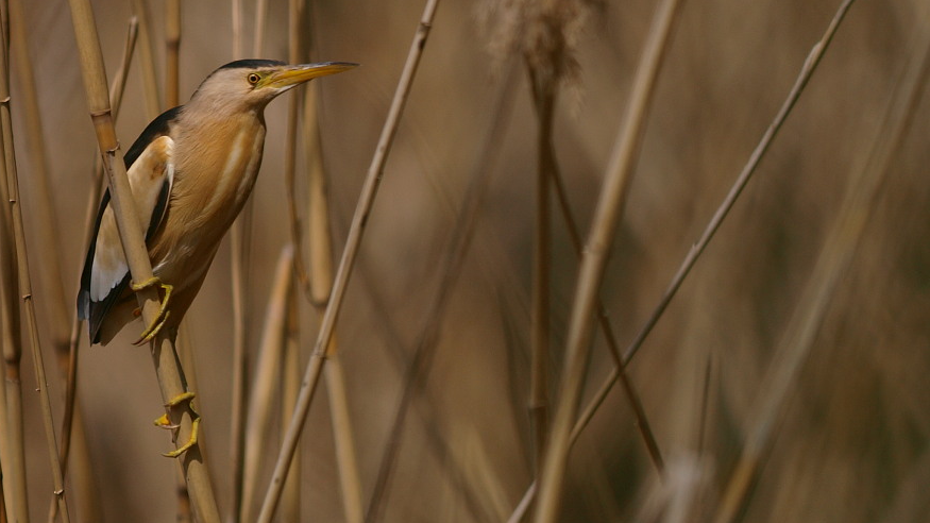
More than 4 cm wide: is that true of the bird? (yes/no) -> yes
